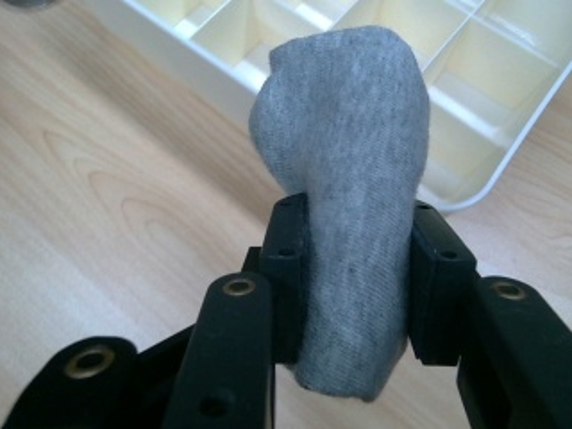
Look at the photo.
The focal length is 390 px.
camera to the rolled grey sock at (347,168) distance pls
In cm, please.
9 centimeters from the camera.
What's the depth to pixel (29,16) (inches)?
About 12 inches from the camera.
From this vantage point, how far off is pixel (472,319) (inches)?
Around 3 inches.
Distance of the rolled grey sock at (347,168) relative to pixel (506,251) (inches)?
It's about 7 inches.
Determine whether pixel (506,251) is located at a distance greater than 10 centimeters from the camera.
Yes.
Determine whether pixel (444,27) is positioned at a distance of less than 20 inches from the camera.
Yes.
